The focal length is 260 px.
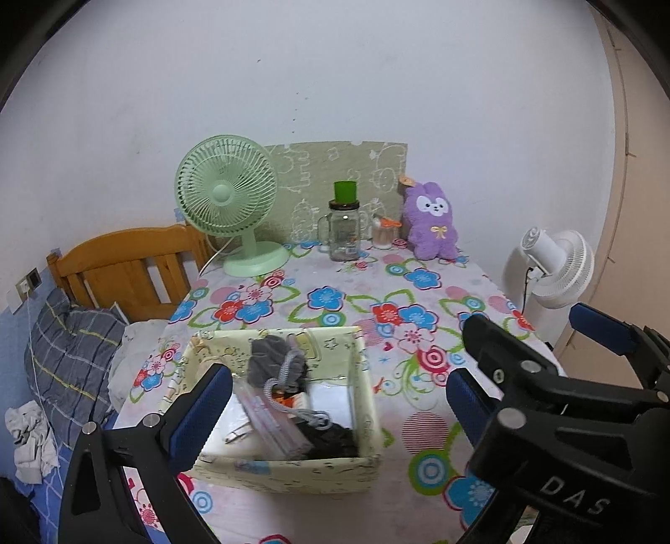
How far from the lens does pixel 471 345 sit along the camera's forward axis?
0.101m

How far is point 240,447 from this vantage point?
0.626 feet

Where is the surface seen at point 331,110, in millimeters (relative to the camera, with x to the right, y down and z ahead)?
(-16, -469, 541)

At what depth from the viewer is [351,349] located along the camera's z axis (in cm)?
28.3

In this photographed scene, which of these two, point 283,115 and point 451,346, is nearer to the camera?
point 451,346

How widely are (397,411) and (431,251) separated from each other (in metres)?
0.435

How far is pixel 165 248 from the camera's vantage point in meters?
0.665

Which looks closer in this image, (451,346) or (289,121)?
(451,346)

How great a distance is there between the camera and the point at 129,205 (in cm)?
59.9

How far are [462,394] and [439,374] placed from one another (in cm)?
26.7

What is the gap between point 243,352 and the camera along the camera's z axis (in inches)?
11.05

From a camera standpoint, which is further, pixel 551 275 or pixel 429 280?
pixel 551 275

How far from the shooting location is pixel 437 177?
0.651 m

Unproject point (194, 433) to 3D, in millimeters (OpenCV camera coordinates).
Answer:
(-50, 49, 70)

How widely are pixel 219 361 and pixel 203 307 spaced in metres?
0.239

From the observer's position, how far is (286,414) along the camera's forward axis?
0.221 metres

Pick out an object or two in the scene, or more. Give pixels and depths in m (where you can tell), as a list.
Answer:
- clear zip bag [268, 422]
- white floor fan [552, 268]: 0.614 m
- pale yellow fabric storage box [368, 401]: 0.199 m
- wooden bed headboard [125, 263]: 0.676 m
- purple plush rabbit [431, 221]: 0.599 m
- green desk fan [228, 201]: 0.437 m

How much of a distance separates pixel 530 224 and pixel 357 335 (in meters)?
0.887
